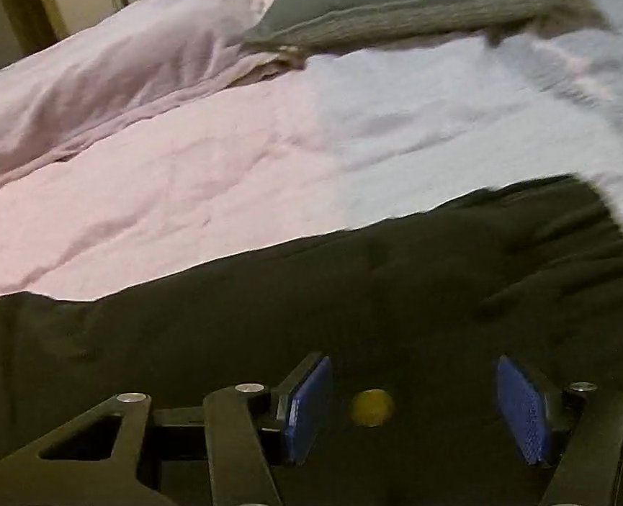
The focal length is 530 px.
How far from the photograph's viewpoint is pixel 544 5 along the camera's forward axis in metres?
0.51

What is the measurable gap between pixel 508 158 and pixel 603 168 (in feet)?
0.24

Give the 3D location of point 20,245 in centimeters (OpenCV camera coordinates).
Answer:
(-33.4, -0.6, 54.9)

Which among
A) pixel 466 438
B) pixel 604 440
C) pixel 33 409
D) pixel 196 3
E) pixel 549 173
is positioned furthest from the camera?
pixel 196 3

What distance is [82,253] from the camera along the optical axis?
19.50 inches

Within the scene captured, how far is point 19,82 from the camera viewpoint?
29.46 inches

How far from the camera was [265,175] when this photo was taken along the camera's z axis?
0.50 meters

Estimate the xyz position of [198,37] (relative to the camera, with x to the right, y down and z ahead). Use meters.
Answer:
(-0.162, -0.290, 0.682)

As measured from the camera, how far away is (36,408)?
279mm

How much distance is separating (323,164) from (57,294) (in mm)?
271

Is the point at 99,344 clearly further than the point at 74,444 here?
Yes

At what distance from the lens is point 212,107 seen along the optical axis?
622 millimetres

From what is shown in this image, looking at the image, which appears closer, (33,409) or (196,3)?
(33,409)

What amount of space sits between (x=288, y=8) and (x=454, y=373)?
56.9cm

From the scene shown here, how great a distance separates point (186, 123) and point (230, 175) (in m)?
0.14

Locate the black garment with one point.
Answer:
(410, 296)

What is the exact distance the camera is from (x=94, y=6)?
1851 millimetres

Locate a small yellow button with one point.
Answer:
[372, 408]

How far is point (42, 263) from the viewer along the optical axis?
504mm
